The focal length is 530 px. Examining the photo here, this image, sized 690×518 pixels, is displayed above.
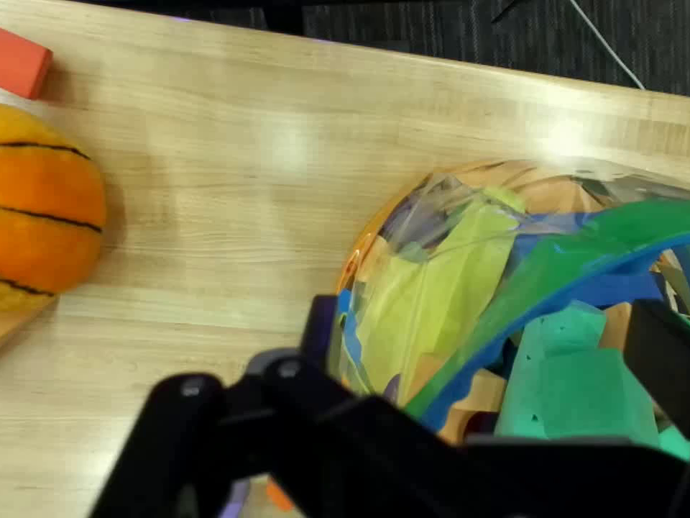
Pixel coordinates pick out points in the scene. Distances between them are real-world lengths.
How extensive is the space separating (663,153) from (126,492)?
1.530ft

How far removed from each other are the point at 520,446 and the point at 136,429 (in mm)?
68

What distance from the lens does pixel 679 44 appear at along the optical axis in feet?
3.869

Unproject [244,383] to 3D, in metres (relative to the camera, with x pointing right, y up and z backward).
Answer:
(-0.022, -0.028, -0.119)

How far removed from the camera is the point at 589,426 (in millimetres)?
227

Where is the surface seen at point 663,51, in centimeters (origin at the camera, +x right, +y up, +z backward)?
(74.6, 48.7, -118.0)

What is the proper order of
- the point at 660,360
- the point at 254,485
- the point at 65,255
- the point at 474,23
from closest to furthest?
the point at 660,360 < the point at 65,255 < the point at 254,485 < the point at 474,23

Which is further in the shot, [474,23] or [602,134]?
[474,23]

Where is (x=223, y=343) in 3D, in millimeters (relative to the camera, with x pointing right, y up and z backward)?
(-97, -68, -434)

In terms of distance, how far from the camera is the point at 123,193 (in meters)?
0.416

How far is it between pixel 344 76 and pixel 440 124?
0.272ft

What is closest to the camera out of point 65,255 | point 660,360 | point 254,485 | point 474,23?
point 660,360

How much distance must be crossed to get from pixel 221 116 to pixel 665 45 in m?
1.206

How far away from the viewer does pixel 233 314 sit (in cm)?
43.2

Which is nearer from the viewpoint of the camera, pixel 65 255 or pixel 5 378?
pixel 65 255

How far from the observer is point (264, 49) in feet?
1.324

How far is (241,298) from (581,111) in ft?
1.031

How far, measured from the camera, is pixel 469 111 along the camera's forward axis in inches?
16.26

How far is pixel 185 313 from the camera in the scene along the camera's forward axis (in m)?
0.430

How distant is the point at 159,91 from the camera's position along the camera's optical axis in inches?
16.00

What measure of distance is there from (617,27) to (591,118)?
3.165ft

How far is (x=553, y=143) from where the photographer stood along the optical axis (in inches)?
16.45
